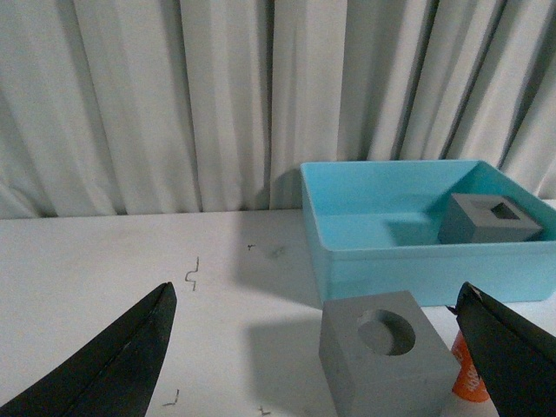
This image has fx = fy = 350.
Query: closer one? the spot at pixel (331, 100) / the spot at pixel (470, 188)
Result: The spot at pixel (331, 100).
